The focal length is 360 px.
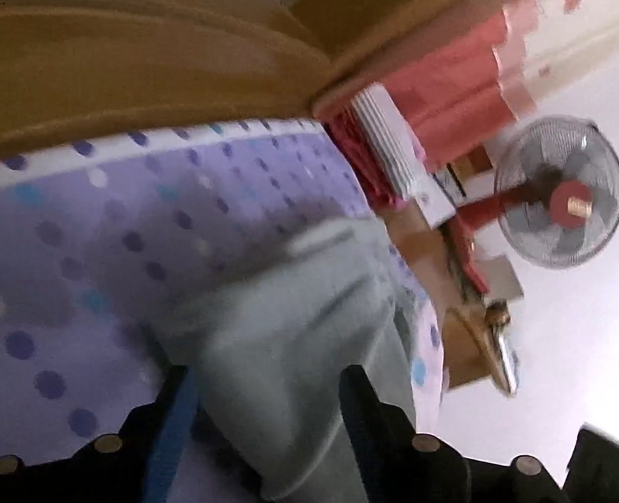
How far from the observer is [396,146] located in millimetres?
528

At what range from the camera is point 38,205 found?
13.3cm

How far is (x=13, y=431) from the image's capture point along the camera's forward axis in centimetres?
8.9

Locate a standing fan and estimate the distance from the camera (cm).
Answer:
[559,190], 72.3 cm

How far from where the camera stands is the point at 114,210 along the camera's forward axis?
0.550 ft

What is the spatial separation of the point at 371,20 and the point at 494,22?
18.2 centimetres

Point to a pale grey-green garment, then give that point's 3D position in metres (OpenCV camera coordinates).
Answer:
[299,344], at (-0.005, 0.051, 0.198)

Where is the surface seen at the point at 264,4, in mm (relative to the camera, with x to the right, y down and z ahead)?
(-37, -252, 305)

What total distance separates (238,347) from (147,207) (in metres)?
0.09

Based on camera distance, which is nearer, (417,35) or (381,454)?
(381,454)

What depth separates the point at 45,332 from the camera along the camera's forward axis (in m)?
0.12

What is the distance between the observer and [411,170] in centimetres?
53.6

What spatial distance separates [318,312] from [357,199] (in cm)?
25.5

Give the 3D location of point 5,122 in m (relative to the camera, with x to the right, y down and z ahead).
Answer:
(-0.139, -0.066, 0.118)

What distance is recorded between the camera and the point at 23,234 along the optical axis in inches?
4.84

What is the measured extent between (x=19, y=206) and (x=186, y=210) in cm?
10.2

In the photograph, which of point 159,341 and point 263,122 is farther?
point 263,122

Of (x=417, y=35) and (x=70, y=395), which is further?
(x=417, y=35)

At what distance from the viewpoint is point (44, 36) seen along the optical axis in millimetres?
101
